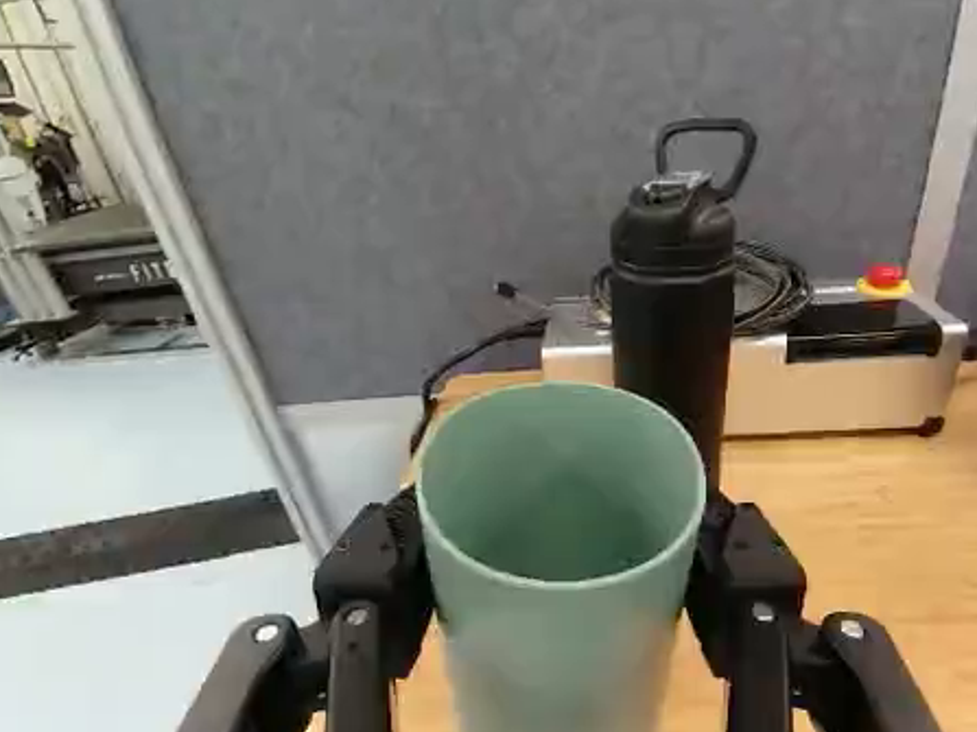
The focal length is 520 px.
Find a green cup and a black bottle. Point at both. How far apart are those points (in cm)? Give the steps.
Green cup: pixel (560, 492), depth ≈ 18.2 cm
Black bottle: pixel (672, 232), depth ≈ 26.6 cm
Gap in the image plane ≈ 12.9 cm
Depth gap = 26.6 − 18.2 = 8.4 cm
Straight-line distance = √(gap in the image plane² + depth gap²) = √(12.9² + 8.4²) = 15.4 cm
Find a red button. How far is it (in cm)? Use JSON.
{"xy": [886, 276], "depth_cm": 47.9}
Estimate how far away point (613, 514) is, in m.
0.180
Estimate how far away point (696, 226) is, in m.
0.266
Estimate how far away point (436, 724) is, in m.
0.291
